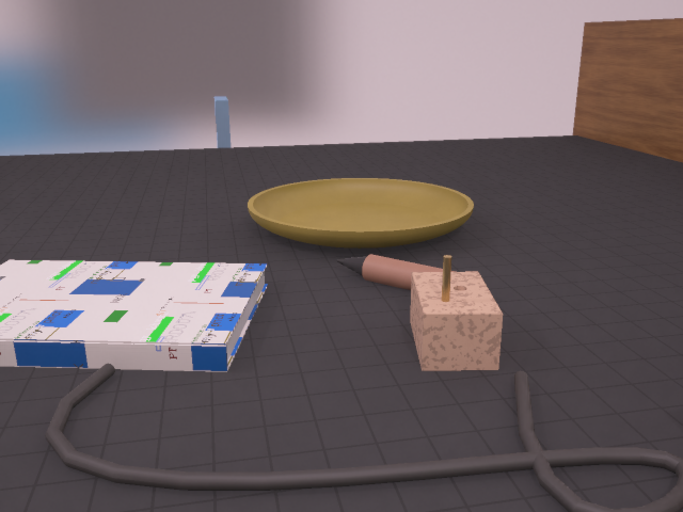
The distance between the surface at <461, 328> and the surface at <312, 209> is 32.5 centimetres.
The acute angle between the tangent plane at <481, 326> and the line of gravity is 0 deg.
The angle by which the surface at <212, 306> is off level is 0 deg.
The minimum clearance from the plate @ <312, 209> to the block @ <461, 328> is 10.9 centimetres.
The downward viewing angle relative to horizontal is 18 deg.
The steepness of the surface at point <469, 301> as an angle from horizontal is 0 deg.
